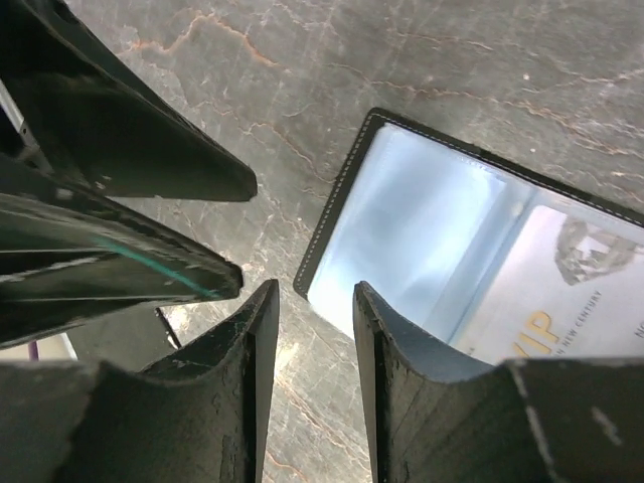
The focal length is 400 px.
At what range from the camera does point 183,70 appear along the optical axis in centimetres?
26.4

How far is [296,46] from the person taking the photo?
0.702ft

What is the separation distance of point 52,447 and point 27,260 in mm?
88

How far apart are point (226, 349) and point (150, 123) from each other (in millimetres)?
87

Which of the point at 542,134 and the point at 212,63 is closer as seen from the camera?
the point at 542,134

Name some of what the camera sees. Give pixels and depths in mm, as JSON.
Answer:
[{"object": "pale card", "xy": [564, 302], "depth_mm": 144}]

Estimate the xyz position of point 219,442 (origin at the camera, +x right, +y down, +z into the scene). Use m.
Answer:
(-0.016, 0.032, 0.062)

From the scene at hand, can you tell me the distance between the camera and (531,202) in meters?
0.148

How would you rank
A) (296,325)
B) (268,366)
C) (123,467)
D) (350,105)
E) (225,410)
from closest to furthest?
(123,467) < (225,410) < (268,366) < (350,105) < (296,325)

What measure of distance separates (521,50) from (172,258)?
0.153 meters

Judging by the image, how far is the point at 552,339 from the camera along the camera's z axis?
14.6 cm

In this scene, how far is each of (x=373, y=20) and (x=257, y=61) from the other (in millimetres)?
75

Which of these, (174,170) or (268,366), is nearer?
(268,366)

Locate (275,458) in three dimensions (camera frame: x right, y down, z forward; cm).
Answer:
(-2.7, 12.8, 23.2)

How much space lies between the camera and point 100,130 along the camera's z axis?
13.2 cm

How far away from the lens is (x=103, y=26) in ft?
1.032

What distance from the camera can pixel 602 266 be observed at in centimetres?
13.7

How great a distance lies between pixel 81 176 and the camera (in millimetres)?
145
